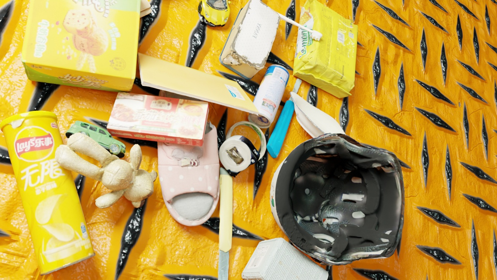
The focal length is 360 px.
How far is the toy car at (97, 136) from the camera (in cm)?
55.6
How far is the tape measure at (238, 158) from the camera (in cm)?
65.8
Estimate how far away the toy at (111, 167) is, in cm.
52.3
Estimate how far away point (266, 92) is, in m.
0.719
